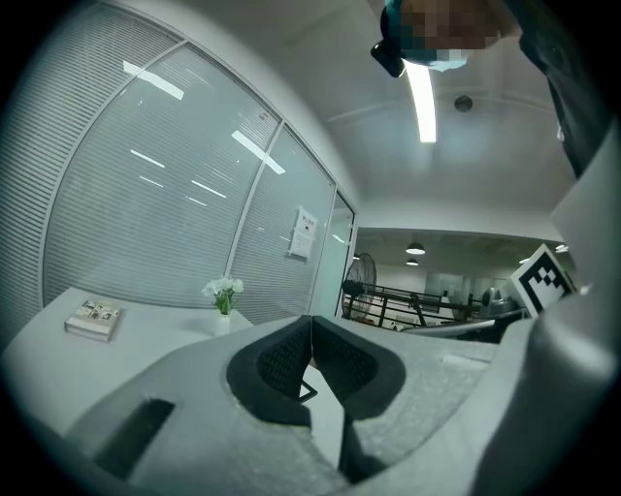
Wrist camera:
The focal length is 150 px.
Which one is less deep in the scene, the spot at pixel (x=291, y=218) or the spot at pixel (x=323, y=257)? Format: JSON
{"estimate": "spot at pixel (x=291, y=218)"}
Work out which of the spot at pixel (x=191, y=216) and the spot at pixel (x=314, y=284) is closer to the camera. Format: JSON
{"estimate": "spot at pixel (x=191, y=216)"}
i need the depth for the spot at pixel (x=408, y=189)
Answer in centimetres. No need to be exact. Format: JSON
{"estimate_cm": 245}
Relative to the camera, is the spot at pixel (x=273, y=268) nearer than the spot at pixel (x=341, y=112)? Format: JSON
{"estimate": true}
